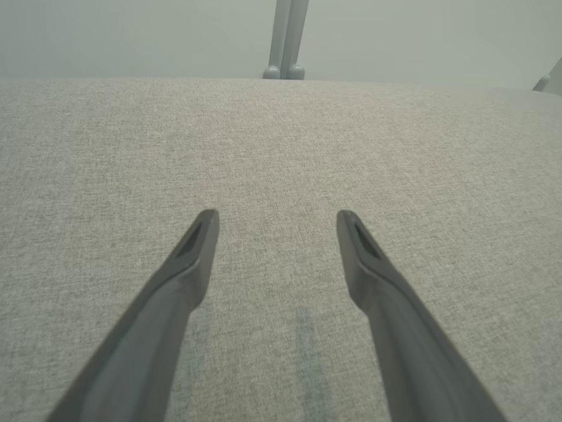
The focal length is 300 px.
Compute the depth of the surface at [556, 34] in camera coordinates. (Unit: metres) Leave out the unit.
0.825
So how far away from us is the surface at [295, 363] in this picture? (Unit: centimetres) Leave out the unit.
12.7
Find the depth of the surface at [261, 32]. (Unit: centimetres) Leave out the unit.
59.7
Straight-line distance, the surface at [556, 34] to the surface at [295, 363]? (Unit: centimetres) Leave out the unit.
118.9
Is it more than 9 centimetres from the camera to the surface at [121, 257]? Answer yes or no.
yes
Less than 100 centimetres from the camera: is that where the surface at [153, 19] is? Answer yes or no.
yes
